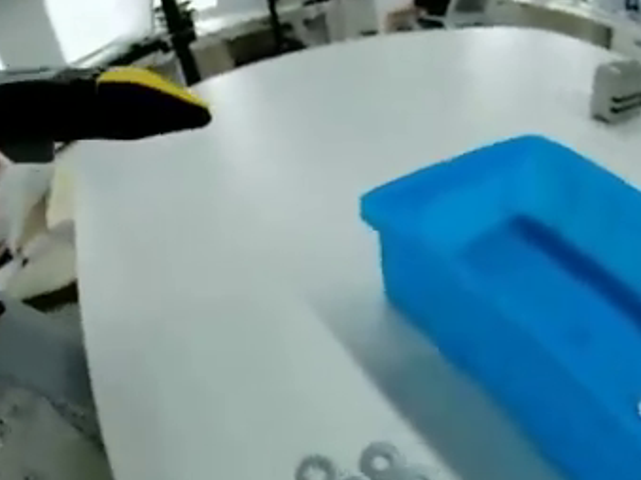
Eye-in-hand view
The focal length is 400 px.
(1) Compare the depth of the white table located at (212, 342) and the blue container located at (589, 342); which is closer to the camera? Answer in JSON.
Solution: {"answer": "blue container"}
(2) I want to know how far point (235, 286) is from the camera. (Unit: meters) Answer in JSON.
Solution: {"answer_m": 0.210}
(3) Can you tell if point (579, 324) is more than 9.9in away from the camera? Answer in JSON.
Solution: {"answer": false}
